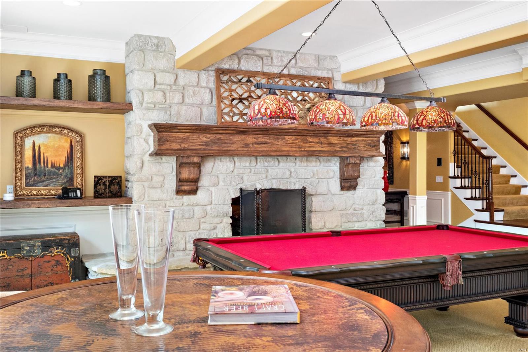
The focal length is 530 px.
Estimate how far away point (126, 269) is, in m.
1.135
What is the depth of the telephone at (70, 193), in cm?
617.8
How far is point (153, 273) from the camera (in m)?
1.026
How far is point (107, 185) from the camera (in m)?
6.294
